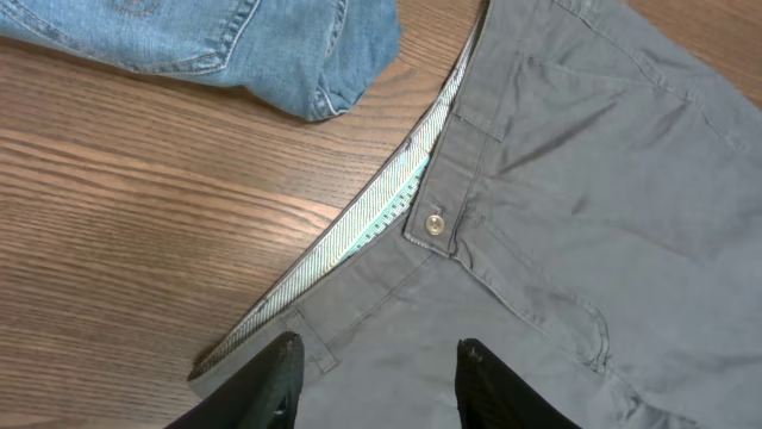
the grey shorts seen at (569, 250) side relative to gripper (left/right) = right
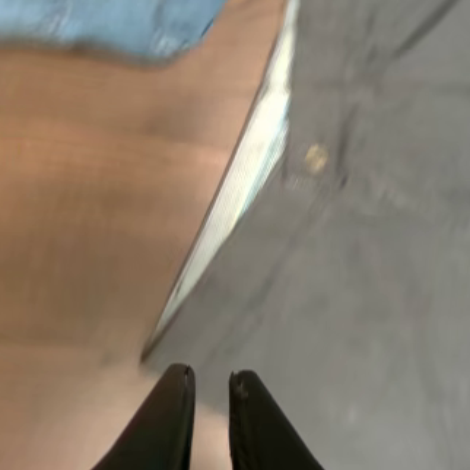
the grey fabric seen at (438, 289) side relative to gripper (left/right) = right
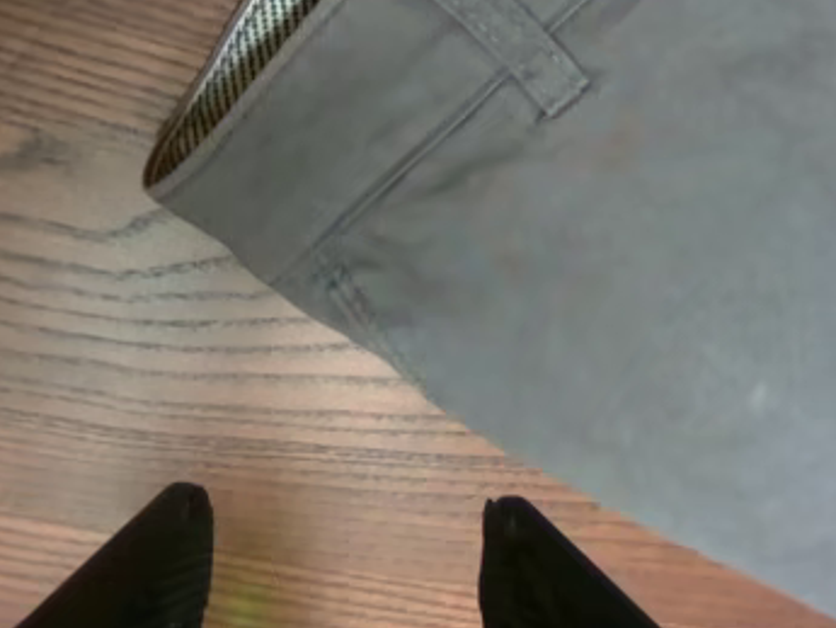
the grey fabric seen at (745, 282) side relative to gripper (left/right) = right
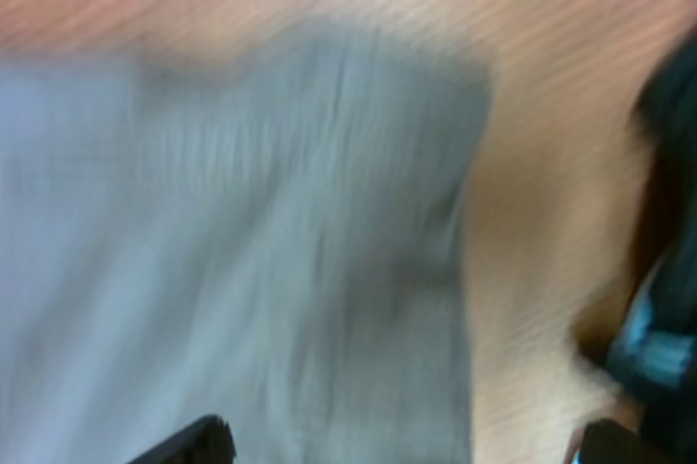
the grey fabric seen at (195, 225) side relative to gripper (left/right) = left
